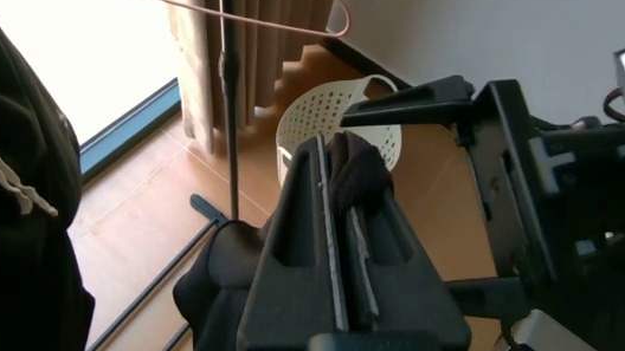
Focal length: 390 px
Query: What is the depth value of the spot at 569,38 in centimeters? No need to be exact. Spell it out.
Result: one hundred twenty-two centimetres
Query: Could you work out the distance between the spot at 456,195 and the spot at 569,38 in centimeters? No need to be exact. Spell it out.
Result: sixty-six centimetres
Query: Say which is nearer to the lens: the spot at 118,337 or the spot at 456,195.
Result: the spot at 118,337
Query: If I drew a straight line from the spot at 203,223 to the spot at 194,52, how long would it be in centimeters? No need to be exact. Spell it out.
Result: sixty centimetres
